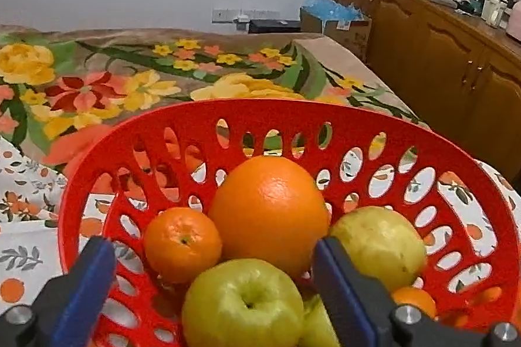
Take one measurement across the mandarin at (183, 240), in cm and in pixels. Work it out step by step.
Real size ≈ 4.3 cm
Edges: (149, 266), (212, 220)
Size in the image = √((212 - 149)² + (266 - 220)²) = 78 px
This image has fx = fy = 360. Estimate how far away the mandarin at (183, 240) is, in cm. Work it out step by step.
Depth = focal length × real size / size in the image = 360 × 4.3 / 78 = 19.8 cm
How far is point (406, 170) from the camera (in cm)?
23.7
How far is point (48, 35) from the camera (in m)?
1.087
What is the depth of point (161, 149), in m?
0.229
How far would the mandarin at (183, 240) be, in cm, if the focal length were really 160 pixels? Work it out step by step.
Depth = focal length × real size / size in the image = 160 × 4.3 / 78 = 8.8 cm
